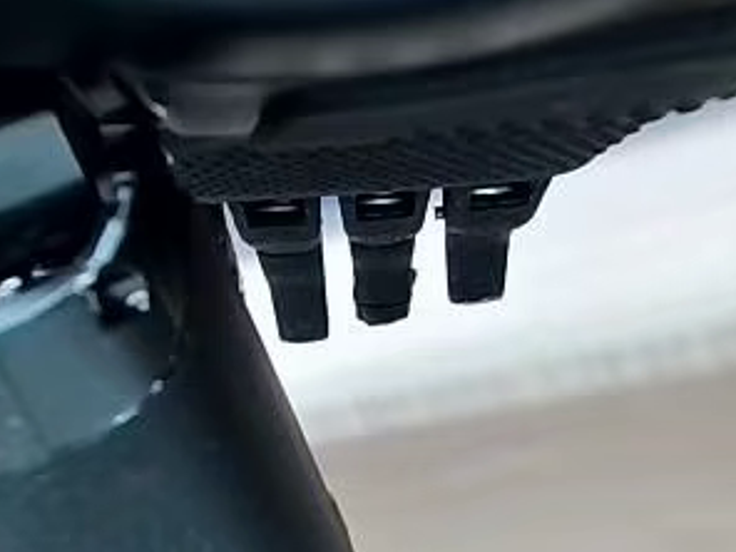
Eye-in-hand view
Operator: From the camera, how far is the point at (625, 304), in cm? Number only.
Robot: 23.6
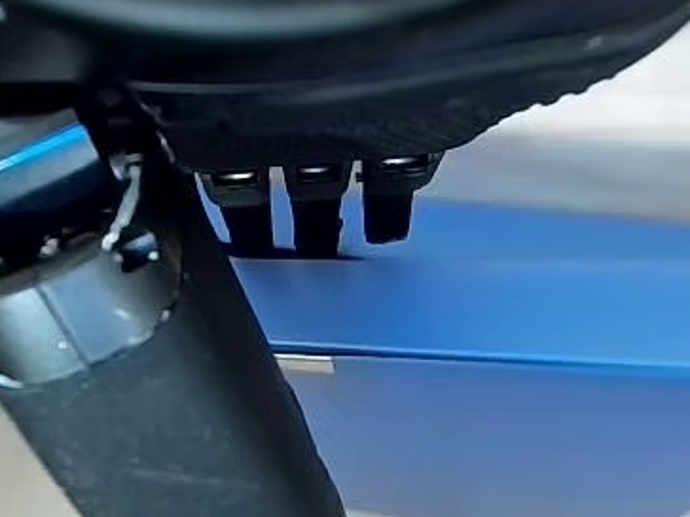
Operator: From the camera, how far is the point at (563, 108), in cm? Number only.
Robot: 20.5
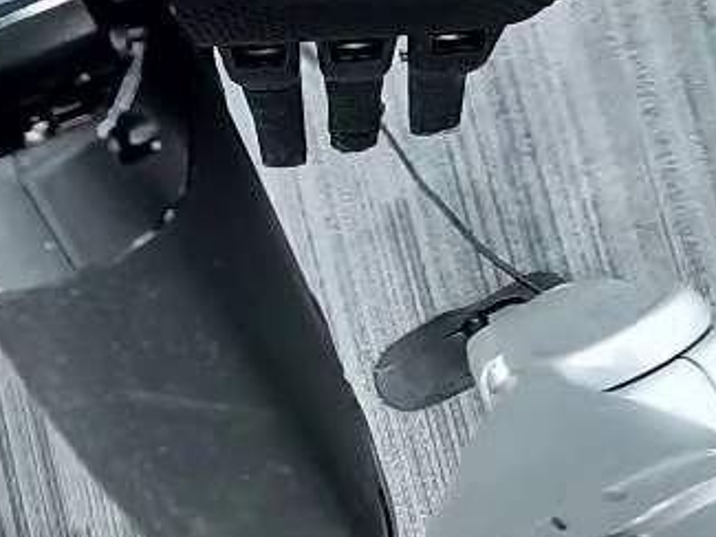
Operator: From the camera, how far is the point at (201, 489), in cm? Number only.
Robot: 8.3
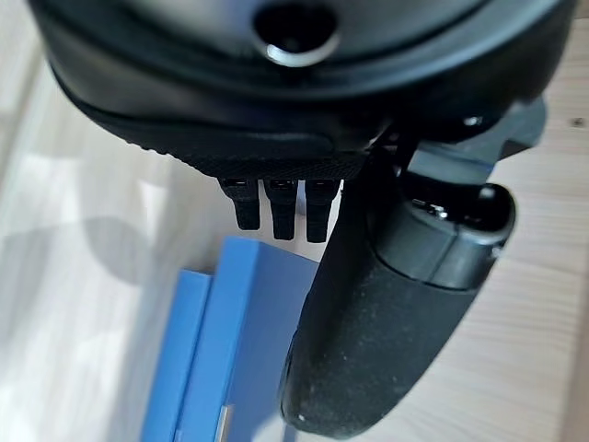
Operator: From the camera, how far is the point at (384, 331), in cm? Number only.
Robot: 7.4
